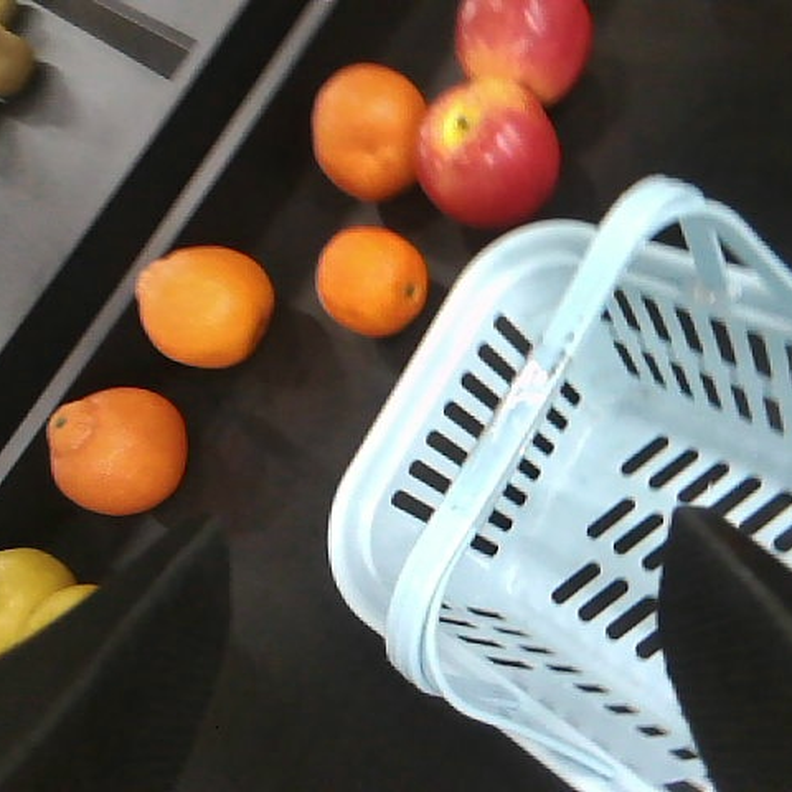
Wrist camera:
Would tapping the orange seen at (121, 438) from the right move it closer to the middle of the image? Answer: No
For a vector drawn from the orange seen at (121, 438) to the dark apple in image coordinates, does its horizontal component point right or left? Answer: Right
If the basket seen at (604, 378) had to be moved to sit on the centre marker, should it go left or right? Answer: Left
